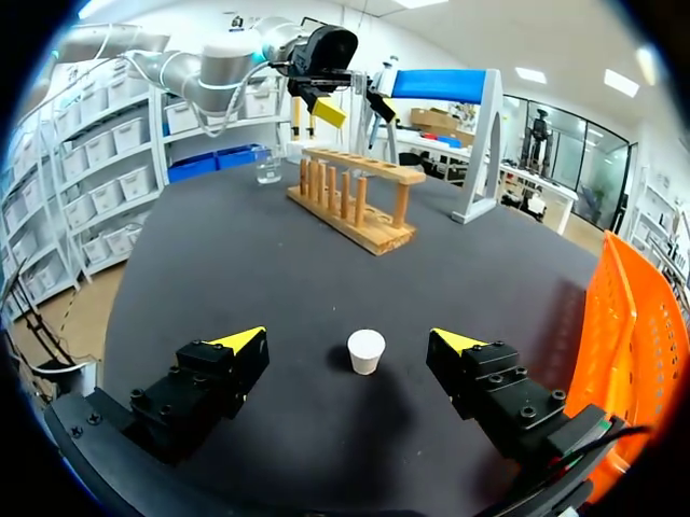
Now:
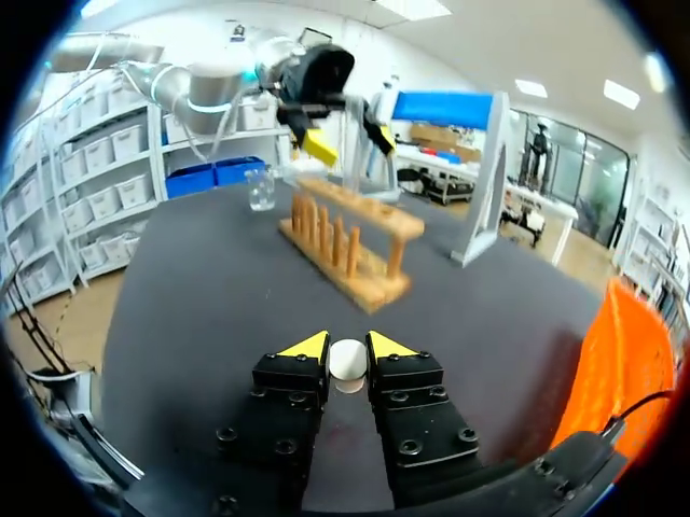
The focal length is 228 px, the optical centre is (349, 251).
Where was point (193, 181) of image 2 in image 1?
[195, 169]
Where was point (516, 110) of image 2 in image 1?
[516, 96]
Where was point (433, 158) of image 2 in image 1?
[434, 142]
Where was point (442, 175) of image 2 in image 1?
[443, 158]
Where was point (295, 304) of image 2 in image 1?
[306, 252]
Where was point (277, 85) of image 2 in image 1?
[286, 63]
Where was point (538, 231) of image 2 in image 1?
[539, 214]
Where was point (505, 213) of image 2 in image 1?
[506, 197]
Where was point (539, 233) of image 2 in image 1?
[540, 216]
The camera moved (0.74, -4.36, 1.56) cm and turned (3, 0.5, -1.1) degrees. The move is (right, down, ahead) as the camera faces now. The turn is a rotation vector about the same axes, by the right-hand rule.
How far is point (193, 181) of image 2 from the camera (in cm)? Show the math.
Match in image 1: (195, 169)
Lens distortion: too large to triangulate
Depth ≈ 136.1 cm
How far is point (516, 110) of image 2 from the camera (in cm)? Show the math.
Match in image 1: (516, 96)
Lens distortion: too large to triangulate
Depth ≈ 347.9 cm
